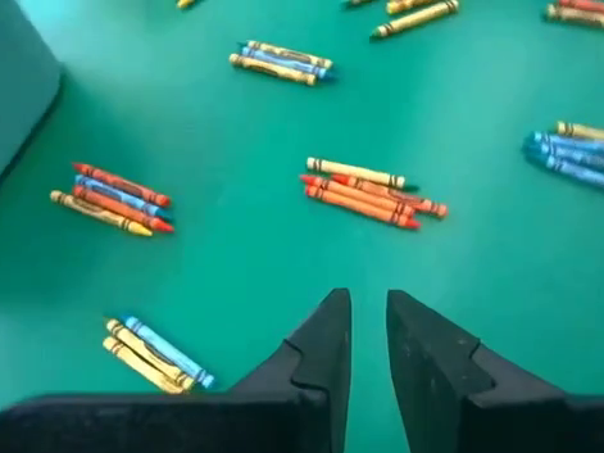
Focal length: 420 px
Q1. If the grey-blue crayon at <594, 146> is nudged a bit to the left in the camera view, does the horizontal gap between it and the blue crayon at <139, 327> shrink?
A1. Yes

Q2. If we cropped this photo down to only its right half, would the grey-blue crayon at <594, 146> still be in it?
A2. Yes

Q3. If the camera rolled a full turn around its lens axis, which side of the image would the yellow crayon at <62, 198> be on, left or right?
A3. Left

